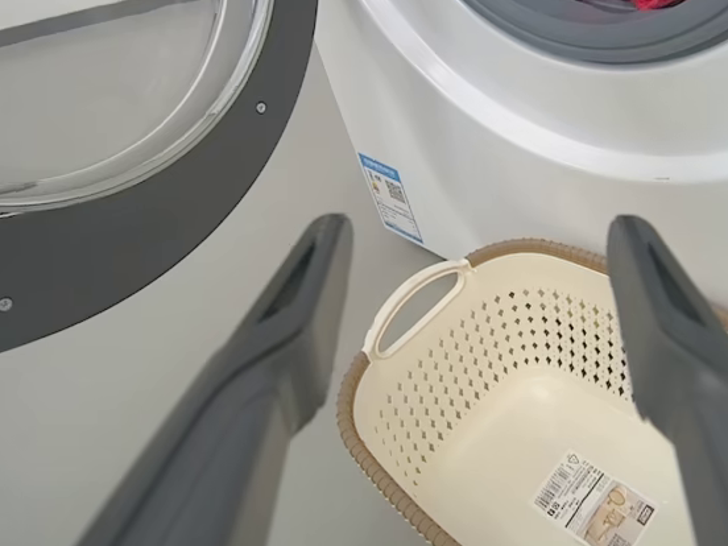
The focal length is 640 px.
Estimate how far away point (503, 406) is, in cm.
59.2
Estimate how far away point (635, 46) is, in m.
0.406
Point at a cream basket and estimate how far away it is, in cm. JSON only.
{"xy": [491, 394], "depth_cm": 59.6}
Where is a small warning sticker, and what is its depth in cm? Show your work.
Location: (602, 513)
Edge pixels: (549, 477), (639, 537)
Apparent span = √((639 - 549)² + (537 - 477)²) = 108 px
Actual span ≈ 8.0 cm
Distance from the camera = focal length × actual span / apparent span = 640 × 8.0 / 108 = 47.4 cm
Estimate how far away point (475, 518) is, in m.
0.515
